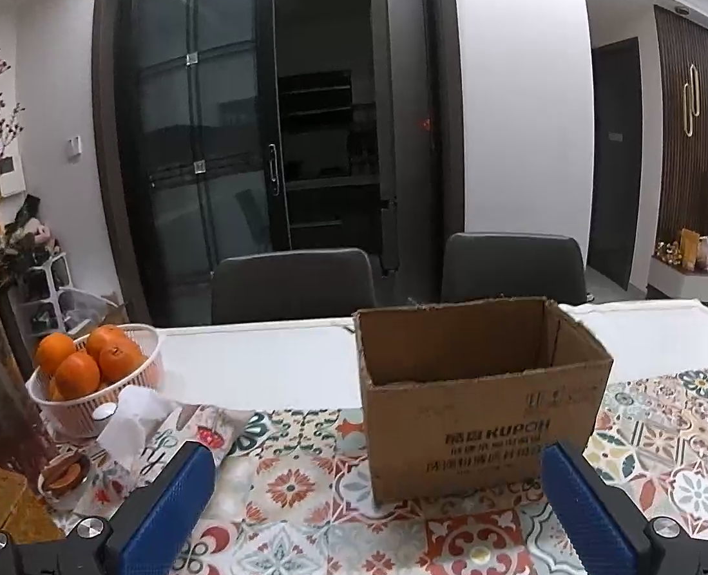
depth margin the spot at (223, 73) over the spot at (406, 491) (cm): 109.9
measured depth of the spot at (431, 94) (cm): 152.9
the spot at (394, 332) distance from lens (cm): 43.8
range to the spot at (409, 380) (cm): 46.0
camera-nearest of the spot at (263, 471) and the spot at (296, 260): spot at (263, 471)
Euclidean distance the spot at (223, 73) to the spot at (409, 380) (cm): 155.4
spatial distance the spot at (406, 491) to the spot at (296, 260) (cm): 59.8
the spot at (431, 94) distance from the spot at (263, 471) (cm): 158.3
